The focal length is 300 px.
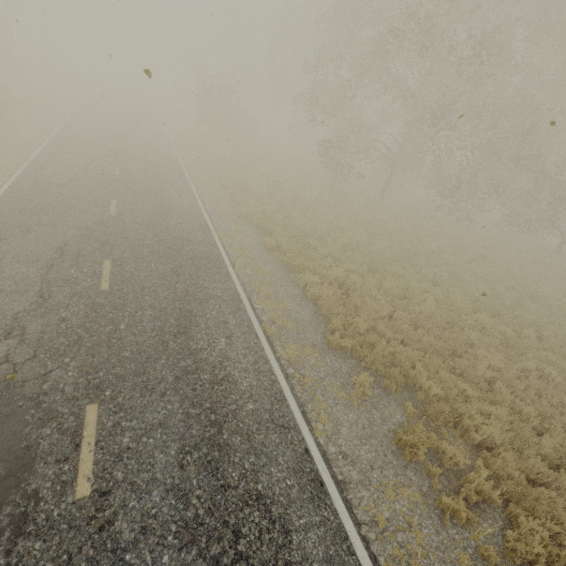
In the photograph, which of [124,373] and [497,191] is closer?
[124,373]

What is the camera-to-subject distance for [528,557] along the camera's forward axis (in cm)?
466

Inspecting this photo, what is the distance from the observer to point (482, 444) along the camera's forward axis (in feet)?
22.2

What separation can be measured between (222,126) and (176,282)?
25.5m

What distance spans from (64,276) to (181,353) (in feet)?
13.4

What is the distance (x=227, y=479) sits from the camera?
188 inches

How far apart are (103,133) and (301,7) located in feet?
92.5

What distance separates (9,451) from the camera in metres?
4.48

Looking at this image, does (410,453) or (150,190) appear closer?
(410,453)

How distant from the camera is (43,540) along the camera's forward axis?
3.75 meters

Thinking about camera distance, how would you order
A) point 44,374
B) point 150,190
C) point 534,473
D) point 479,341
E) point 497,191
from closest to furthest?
1. point 44,374
2. point 534,473
3. point 479,341
4. point 150,190
5. point 497,191

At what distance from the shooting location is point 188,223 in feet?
41.0

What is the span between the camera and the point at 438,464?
6.02 m

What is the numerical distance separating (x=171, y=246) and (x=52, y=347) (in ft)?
16.9

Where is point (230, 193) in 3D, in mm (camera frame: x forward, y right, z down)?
(17219, -2984, -5087)

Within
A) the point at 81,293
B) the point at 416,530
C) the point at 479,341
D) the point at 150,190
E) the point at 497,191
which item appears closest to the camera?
the point at 416,530

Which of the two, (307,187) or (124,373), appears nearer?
(124,373)

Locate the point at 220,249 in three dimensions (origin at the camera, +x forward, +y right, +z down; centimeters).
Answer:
(1133, -232, -125)

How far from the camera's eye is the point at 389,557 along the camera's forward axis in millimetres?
4510

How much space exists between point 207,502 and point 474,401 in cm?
688

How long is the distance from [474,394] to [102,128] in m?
27.7
